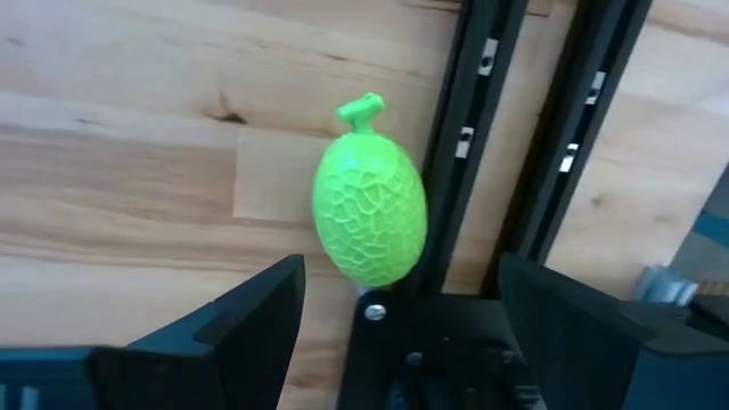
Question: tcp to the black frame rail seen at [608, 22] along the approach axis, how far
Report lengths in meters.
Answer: Roughly 0.079 meters.

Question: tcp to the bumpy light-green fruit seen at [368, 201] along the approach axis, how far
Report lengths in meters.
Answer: Roughly 0.035 meters.

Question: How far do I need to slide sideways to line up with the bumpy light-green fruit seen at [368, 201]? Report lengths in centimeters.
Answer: I'd say 1.1 centimeters to the left.

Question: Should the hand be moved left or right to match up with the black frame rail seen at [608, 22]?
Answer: For the black frame rail seen at [608, 22], it's right.

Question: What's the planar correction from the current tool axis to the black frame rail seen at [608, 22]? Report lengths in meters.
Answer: To center the black frame rail seen at [608, 22] on the tool axis, the gripper moves 0.092 meters to the right and 0.075 meters up.

